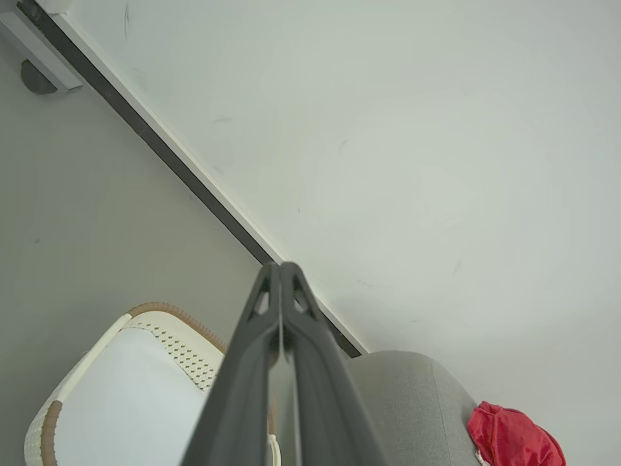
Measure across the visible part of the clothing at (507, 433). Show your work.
Actual size ≈ 13.0 cm
Edge pixels: (469, 433), (549, 433)
Apparent size = 549 - 469 = 80 px
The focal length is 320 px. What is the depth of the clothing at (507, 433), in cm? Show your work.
Distance from the camera = focal length · actual size / apparent size = 320 · 13.0 / 80 = 52.0 cm
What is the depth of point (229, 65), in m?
0.642
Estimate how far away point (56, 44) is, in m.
0.662
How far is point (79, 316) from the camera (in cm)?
48.5
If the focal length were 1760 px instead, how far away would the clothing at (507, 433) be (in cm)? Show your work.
Distance from the camera = focal length · actual size / apparent size = 1760 · 13.0 / 80 = 286.0 cm
